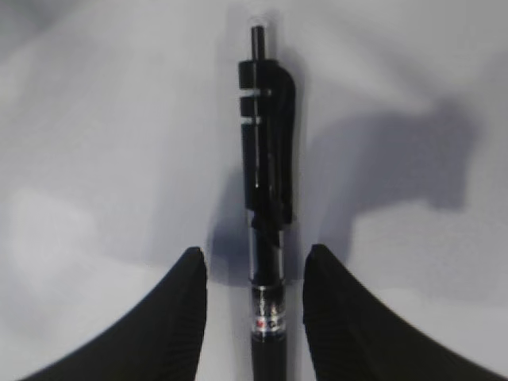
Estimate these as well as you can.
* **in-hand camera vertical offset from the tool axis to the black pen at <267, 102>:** 5 cm up.
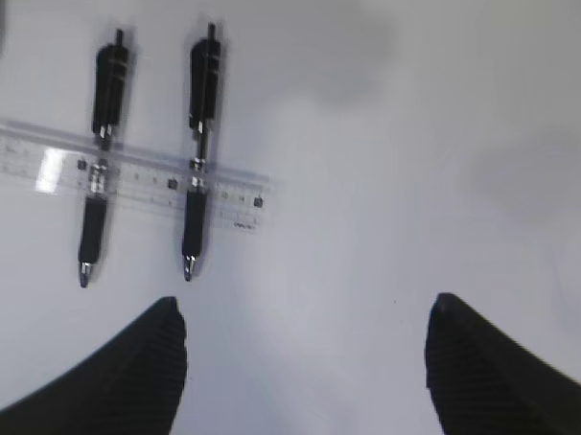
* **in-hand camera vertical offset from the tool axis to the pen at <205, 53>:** 4 cm up.
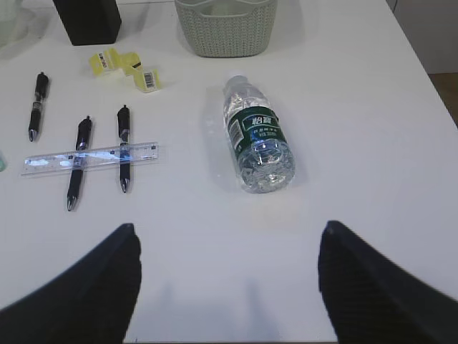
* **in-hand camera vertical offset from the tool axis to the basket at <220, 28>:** 3 cm up.
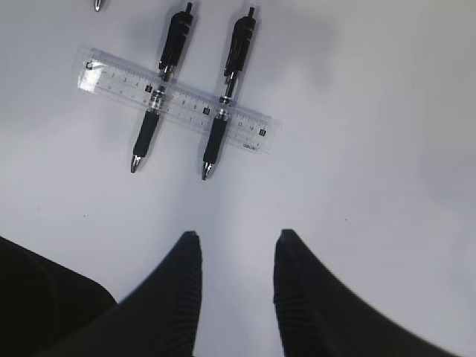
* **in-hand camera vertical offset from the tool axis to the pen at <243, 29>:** 5 cm up.
